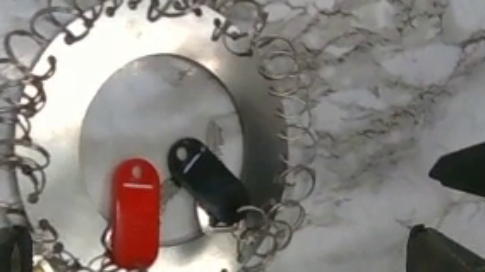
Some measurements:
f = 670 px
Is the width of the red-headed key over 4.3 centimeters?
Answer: No
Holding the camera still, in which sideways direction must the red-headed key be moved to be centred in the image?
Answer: Right
